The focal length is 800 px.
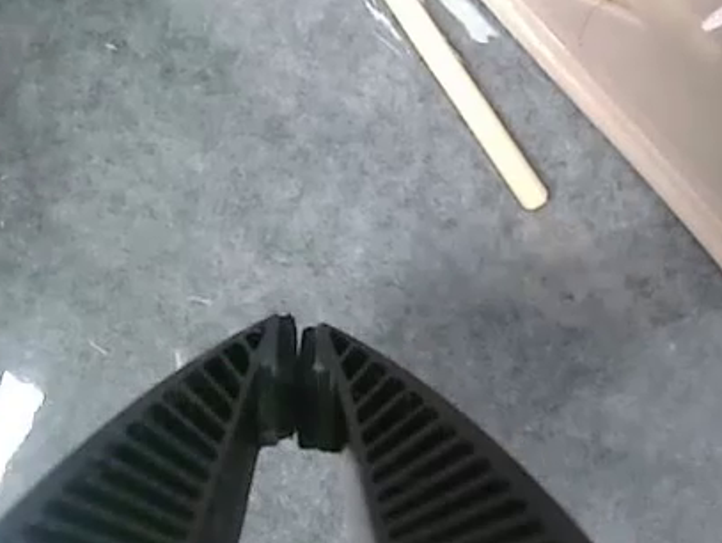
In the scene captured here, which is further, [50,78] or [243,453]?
[50,78]

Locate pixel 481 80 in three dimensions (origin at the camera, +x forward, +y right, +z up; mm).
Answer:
(168, 26, 41)

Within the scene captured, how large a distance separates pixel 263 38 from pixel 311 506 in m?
0.097

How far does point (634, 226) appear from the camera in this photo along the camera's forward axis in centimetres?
16.9

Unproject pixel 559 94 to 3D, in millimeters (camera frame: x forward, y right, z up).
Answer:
(169, 42, 38)

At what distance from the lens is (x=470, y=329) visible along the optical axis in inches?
6.59

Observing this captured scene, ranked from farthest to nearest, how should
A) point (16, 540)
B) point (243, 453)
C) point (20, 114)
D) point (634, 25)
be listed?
point (20, 114)
point (634, 25)
point (243, 453)
point (16, 540)

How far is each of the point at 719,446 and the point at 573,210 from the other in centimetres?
5.7

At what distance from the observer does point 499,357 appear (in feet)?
0.550

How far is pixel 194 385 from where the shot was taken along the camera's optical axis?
0.114 meters

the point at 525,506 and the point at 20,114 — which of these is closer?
the point at 525,506

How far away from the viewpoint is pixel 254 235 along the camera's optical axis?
165 mm

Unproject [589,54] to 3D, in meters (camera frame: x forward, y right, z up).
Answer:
(0.152, 0.044, 0.042)

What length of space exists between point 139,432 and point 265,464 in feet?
0.215

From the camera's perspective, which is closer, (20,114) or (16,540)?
(16,540)

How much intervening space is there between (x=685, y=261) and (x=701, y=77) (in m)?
0.054

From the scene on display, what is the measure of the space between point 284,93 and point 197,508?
9.8 cm

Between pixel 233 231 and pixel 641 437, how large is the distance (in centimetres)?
9.5

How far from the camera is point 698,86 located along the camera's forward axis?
0.130 meters

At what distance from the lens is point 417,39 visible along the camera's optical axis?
0.164m

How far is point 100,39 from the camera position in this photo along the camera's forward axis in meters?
0.164

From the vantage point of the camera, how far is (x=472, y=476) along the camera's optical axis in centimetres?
9.7

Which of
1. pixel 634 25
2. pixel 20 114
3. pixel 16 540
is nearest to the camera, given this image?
pixel 16 540
